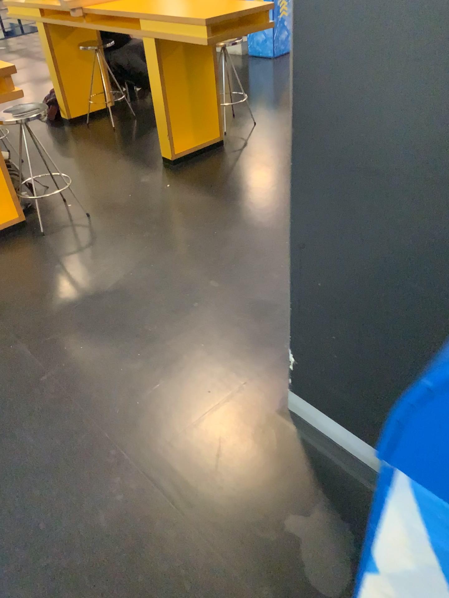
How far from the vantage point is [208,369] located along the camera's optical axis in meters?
1.79

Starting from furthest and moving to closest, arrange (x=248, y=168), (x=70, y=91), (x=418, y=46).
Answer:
(x=70, y=91) > (x=248, y=168) > (x=418, y=46)

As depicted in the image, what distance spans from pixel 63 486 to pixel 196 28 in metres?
2.26

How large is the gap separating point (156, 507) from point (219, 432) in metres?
0.30

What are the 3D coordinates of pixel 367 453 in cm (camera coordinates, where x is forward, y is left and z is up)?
(141, -41, -46)

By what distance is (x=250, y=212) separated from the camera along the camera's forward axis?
8.85 ft

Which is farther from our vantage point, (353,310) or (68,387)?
(68,387)

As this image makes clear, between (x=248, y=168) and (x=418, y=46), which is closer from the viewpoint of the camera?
(x=418, y=46)

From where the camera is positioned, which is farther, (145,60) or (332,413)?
(145,60)

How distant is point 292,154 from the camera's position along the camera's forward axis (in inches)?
43.1

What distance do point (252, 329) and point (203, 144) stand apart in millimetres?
1964

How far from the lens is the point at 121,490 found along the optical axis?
143cm

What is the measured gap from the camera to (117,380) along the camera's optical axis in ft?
5.83

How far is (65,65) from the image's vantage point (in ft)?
13.0

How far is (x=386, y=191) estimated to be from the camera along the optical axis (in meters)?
0.96

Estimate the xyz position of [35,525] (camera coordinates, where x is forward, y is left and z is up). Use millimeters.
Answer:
(1365, 518, -641)

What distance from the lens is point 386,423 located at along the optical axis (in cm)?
45

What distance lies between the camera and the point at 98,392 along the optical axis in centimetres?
174

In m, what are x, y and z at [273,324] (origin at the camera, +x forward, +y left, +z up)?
(1.96, -0.20, -0.13)

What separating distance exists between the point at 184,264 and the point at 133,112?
2.48 m

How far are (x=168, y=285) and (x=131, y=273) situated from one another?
0.22 meters

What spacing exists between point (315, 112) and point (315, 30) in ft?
0.48

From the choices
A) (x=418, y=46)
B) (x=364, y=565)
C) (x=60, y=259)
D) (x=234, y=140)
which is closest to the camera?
(x=364, y=565)
